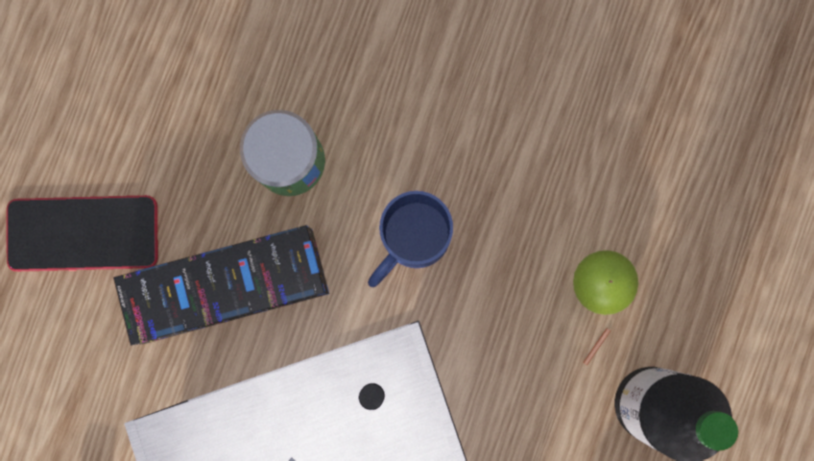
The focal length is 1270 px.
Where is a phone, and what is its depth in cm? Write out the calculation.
Position in the image: (82, 233)
Edge pixels: (81, 197), (83, 269)
Apparent size = √((83 - 81)² + (269 - 197)²) = 72 px
Real size ≈ 7.4 cm
Distance = focal length × real size / apparent size = 1270 × 7.4 / 72 = 130.5 cm
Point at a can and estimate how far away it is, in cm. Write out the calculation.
Position in the image: (282, 153)
Edge pixels: (256, 179), (309, 126)
Apparent size = √((309 - 256)² + (179 - 126)²) = 75 px
Real size ≈ 7.1 cm
Distance = focal length × real size / apparent size = 1270 × 7.1 / 75 = 120.2 cm
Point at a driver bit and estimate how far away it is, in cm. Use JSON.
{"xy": [596, 346], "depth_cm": 130.3}
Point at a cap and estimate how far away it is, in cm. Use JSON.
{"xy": [371, 397], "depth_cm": 103.7}
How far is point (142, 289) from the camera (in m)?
1.248
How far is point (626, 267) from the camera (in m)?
1.260
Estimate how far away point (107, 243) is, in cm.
131.3
